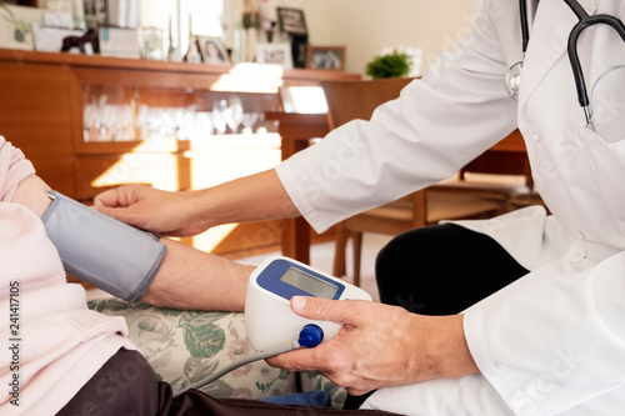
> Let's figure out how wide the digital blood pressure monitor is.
Somewhere near 11.8cm.
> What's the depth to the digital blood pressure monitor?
Maybe 99.8cm.
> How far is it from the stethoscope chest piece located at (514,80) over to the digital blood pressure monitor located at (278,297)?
approx 43.2cm
